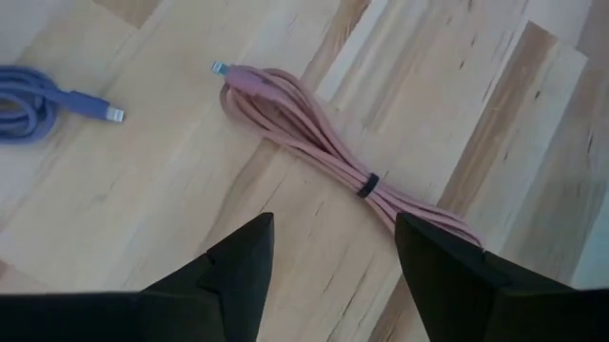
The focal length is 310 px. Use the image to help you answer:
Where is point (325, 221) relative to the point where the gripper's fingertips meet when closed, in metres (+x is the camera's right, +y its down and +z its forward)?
(-0.003, 0.007, 0.046)

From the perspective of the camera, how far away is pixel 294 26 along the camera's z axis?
6.56 inches

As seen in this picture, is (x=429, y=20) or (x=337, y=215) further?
(x=429, y=20)

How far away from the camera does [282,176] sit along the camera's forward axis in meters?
0.156

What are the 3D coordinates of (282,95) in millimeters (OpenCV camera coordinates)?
(-14, -37, 150)

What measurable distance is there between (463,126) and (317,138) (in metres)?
0.085

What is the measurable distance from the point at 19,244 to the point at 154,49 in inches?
4.32

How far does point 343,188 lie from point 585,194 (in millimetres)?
142

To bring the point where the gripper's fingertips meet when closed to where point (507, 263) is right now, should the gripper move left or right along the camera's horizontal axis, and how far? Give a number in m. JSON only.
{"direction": "right", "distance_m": 0.033}

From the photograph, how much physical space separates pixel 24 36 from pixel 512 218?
26.7 centimetres

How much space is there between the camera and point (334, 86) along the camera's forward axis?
0.542 feet

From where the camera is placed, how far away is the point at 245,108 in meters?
0.149

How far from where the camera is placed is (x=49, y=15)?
0.152 metres

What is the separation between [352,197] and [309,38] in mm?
89

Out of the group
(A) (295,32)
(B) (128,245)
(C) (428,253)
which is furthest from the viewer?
(A) (295,32)

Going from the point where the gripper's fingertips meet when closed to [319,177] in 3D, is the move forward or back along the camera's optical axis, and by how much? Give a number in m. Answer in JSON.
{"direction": "forward", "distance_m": 0.049}

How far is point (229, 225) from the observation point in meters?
0.150

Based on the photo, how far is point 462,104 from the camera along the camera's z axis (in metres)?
0.173

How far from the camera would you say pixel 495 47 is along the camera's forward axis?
18.0 cm

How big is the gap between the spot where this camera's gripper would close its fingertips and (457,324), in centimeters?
4.8

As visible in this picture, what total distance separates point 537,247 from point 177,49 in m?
0.219

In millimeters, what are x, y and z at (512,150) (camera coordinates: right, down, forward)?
(114, -12, 173)

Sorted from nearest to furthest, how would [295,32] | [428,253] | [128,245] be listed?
[428,253], [128,245], [295,32]

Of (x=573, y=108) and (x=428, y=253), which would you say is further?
(x=573, y=108)

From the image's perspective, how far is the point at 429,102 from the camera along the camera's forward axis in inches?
6.72

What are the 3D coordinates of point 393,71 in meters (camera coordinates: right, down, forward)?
(0.046, -0.056, 0.170)

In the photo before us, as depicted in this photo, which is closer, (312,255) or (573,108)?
(312,255)
